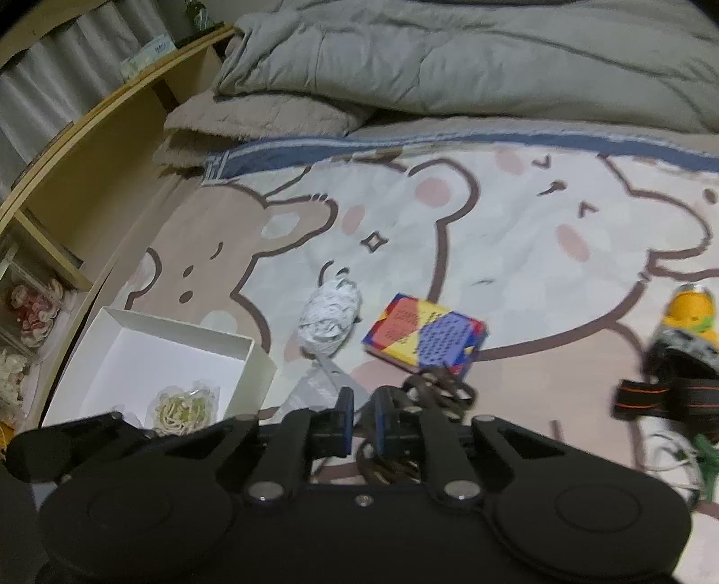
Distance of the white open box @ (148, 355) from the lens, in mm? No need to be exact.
About 376 millimetres.

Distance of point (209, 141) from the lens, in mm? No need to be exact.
About 607 millimetres.

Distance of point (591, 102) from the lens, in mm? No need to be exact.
About 378 millimetres.

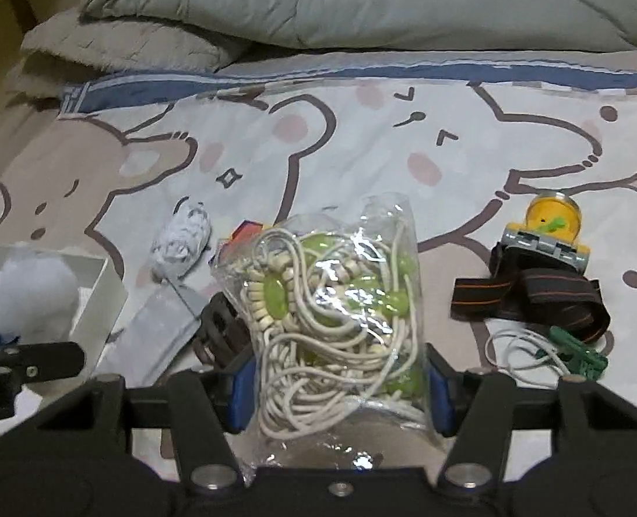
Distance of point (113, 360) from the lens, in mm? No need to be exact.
About 331 millimetres.

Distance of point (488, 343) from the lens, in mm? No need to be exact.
About 291 millimetres.

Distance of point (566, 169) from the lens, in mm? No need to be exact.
About 391 millimetres.

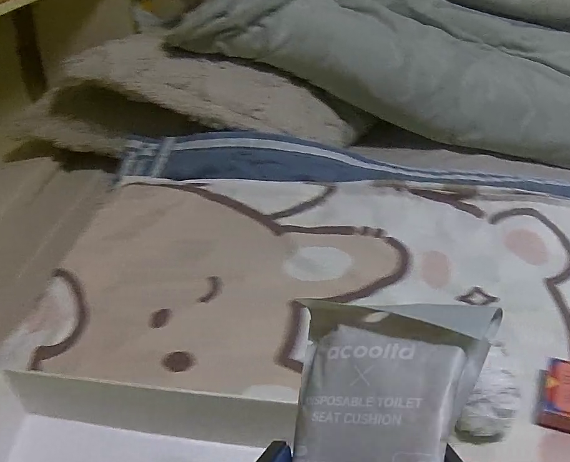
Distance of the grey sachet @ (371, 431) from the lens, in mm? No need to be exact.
About 119 millimetres.

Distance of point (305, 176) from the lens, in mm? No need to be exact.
About 565 millimetres.

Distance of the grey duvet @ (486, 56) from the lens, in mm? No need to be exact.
About 676 millimetres.

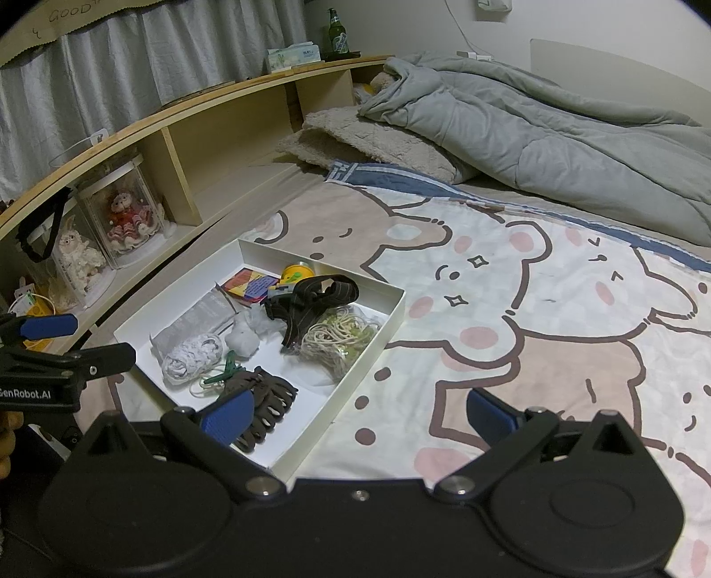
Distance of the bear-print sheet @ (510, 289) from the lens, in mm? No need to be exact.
About 453 millimetres.

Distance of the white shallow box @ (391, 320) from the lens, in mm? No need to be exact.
About 395 millimetres.

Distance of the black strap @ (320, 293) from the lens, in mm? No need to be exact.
About 421 millimetres.

